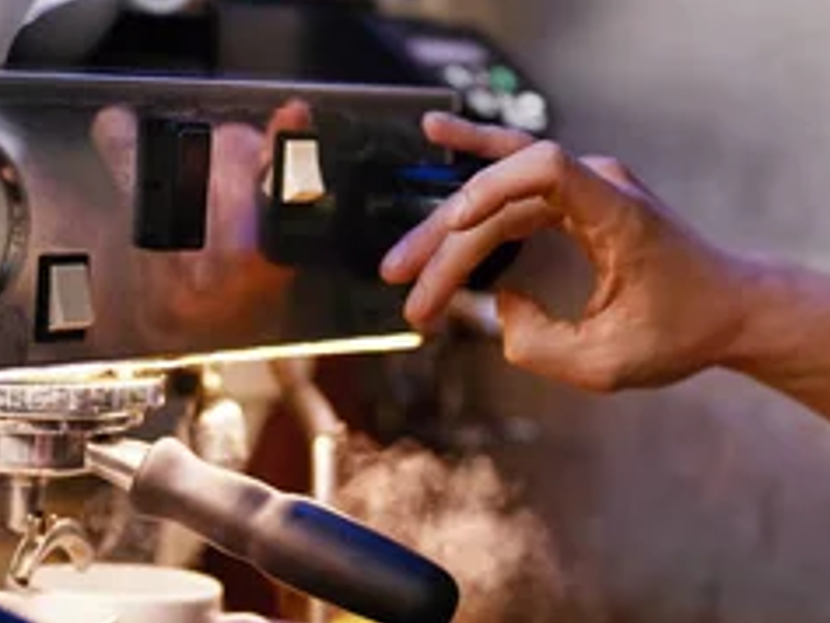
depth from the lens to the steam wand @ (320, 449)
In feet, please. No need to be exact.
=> ~6 feet.
